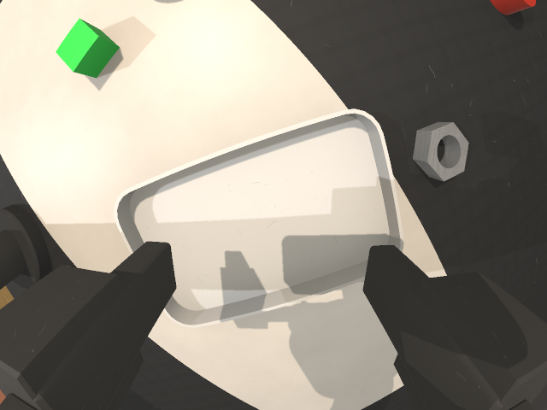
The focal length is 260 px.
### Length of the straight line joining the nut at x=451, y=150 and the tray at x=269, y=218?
Around 15.1 centimetres

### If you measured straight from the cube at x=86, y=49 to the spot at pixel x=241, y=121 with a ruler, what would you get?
Around 12.2 centimetres

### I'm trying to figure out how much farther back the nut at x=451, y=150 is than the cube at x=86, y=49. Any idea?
Around 4.8 centimetres

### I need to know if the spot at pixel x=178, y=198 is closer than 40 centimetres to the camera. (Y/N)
Y

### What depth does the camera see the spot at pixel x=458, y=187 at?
Around 18.3 centimetres

